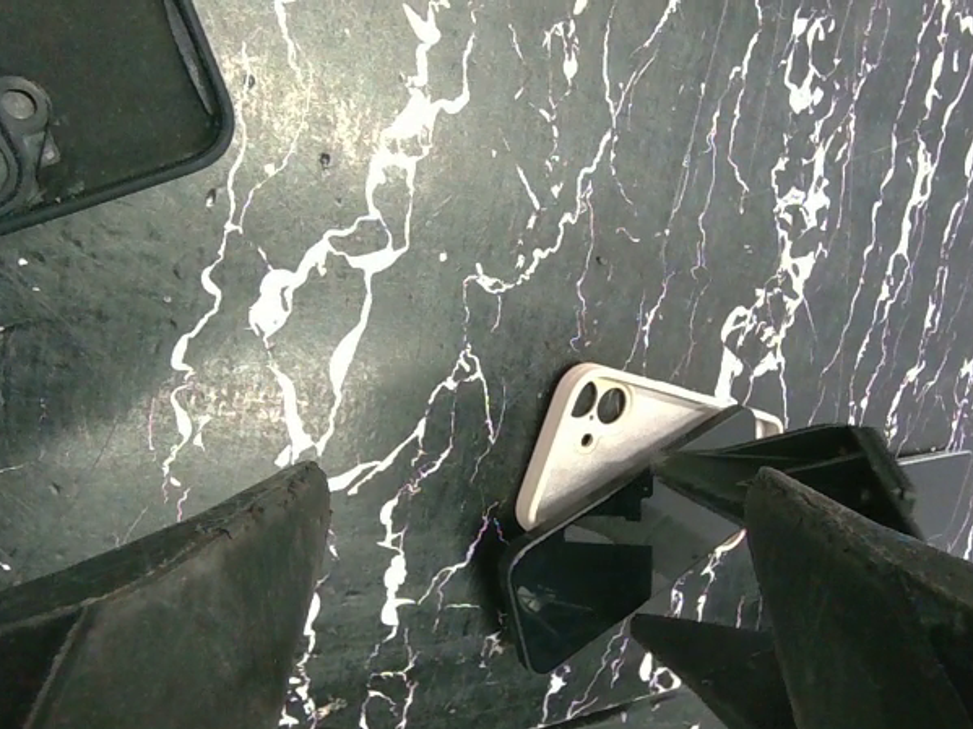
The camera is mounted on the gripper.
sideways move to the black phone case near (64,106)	0.112 meters left
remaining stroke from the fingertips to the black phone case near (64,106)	0.076 meters
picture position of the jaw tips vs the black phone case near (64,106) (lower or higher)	lower
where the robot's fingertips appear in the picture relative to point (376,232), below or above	below
